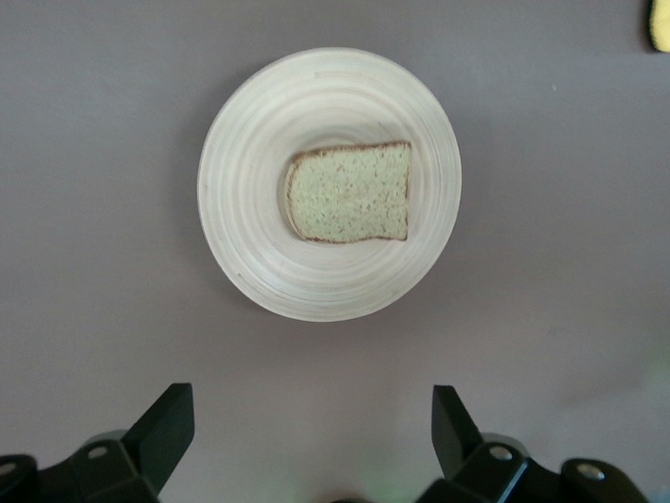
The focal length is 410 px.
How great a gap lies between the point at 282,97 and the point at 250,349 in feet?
1.01

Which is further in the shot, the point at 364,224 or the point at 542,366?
the point at 542,366

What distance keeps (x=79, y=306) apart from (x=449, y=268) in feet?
1.51

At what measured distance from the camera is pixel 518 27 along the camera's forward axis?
0.48 metres

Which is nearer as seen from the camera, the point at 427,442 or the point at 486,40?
the point at 486,40

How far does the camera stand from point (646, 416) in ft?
2.70

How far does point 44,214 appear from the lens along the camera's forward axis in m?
0.41

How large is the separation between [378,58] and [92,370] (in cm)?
47.5

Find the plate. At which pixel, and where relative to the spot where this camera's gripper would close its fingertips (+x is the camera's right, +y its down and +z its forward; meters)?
(246, 189), offset (-0.089, -0.134, 0.274)

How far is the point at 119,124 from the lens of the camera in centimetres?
40.0

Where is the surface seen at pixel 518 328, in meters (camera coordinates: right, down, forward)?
(0.286, 0.115, 0.641)

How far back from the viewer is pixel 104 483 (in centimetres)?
9.4

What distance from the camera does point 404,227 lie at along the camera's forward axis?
1.606ft

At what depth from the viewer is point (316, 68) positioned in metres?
0.41

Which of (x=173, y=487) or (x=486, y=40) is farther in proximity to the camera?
(x=173, y=487)

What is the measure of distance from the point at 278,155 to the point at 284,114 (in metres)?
0.04

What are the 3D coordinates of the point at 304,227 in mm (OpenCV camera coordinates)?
(-39, -32, 464)

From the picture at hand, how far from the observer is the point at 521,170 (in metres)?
0.55
